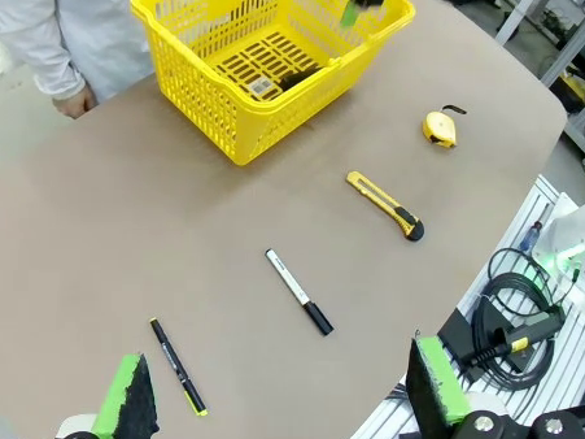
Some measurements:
Point <13, 138> lies at roughly 159 cm from the camera.
Looking at point <4, 218> and point <252, 175>, the one further back is point <252, 175>.
In camera coordinates, point <79, 308> has a depth of 54 cm.
